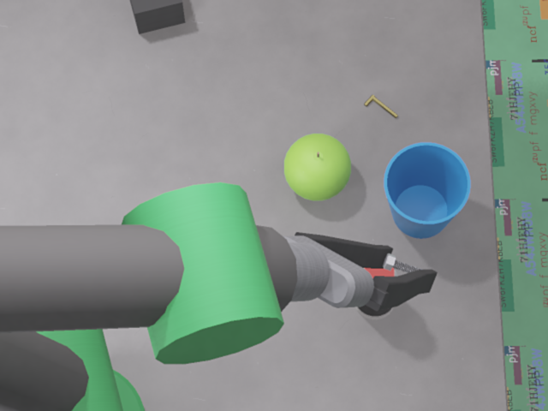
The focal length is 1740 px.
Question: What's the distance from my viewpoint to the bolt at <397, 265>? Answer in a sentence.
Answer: From the viewpoint of this photo, the bolt at <397, 265> is 1.50m away.

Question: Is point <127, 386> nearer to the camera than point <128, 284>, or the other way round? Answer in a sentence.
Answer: Of point <128, 284> and point <127, 386>, the one in front from the camera's view is point <128, 284>.

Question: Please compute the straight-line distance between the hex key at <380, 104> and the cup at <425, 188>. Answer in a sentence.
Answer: The straight-line distance between the hex key at <380, 104> and the cup at <425, 188> is 0.11m.

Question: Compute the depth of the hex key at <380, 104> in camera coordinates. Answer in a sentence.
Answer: The camera is separated from the hex key at <380, 104> by 1.85m.

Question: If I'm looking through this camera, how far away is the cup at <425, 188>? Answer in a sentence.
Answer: From where the picture was taken, the cup at <425, 188> is about 1.82m away.

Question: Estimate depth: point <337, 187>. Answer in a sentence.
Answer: The camera sees point <337, 187> at a depth of 1.78m.

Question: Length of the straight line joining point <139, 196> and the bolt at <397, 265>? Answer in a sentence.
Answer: The distance of point <139, 196> from the bolt at <397, 265> is about 0.41m.

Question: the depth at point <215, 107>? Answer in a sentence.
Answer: The distance from the camera to point <215, 107> comes out to 1.85m.

